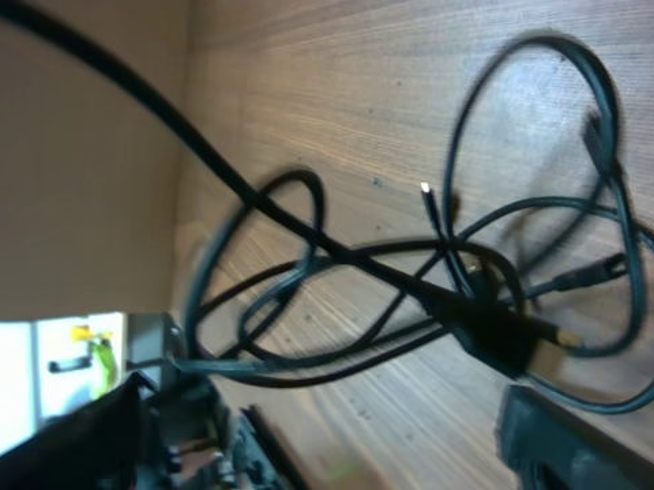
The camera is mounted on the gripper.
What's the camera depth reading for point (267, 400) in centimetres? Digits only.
57.2
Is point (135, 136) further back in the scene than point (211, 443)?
no
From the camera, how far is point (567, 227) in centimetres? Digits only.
24.8
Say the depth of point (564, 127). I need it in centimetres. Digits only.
24.8
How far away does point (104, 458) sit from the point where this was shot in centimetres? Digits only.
7.7
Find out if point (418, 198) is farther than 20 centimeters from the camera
yes
